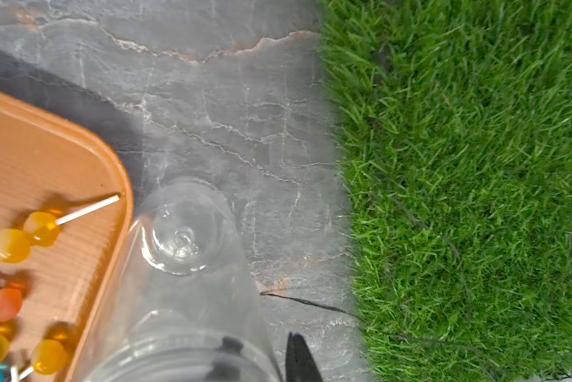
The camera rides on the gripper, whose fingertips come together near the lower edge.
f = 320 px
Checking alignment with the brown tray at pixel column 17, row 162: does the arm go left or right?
left
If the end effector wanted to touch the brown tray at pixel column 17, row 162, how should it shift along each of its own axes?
left: 11.4 cm, up: 2.7 cm, forward: 7.1 cm
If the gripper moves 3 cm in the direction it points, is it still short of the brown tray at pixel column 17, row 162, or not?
yes
